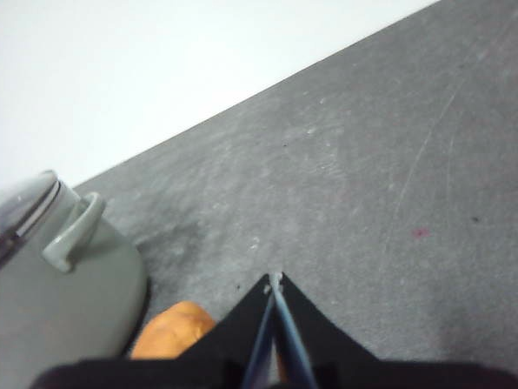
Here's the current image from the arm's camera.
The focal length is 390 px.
what's the side-to-side gap from the fingers to the handle
I need it in metres. left by 0.16
Estimate the camera's range to the handle. I need it in metres. Leave out the unit. 0.29
